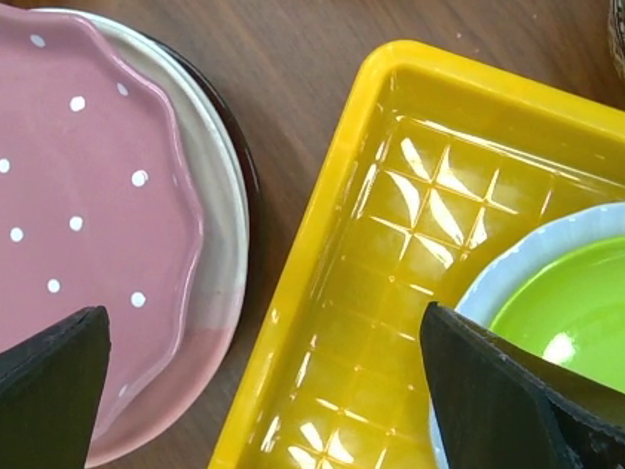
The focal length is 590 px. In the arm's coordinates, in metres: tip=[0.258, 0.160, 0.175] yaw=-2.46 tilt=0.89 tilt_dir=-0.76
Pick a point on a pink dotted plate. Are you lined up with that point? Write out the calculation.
Pink dotted plate: pixel (5, 189)
Where the gripper would land if it went straight down: (302, 289)
Offset right in the image ≈ -0.132 m
Offset up in the image ≈ 0.044 m
Image right, in the arm's axes = (cos(yaw), sin(yaw)) = (cos(-2.46), sin(-2.46)) = (-0.777, -0.630)
Image up, in the arm's axes = (-sin(yaw), cos(yaw)) = (0.630, -0.777)
Move = offset right * image right + offset up * image up = -0.132 * (-0.777, -0.630) + 0.044 * (0.630, -0.777) = (0.130, 0.049) m
New position = tip + move = (0.258, 0.160) + (0.130, 0.049) = (0.388, 0.209) m
Length of the move = sqrt(0.130^2 + 0.049^2) = 0.139 m
Lined up (within 0.02 m)? 0.139 >= 0.02, so no
